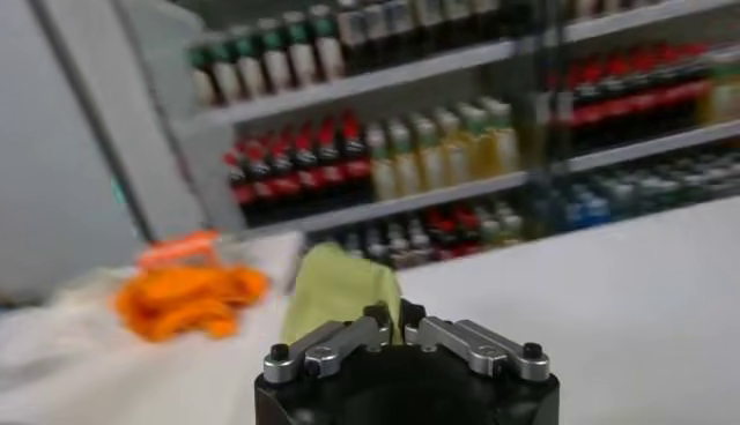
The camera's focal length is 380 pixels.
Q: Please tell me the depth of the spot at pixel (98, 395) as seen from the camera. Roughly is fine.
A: 54cm
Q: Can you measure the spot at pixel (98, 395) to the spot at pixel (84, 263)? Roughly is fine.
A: 140cm
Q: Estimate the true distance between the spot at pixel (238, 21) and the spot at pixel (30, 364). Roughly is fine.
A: 107cm
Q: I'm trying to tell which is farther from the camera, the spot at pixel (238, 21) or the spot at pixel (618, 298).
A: the spot at pixel (238, 21)
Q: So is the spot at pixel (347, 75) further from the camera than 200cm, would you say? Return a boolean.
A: false
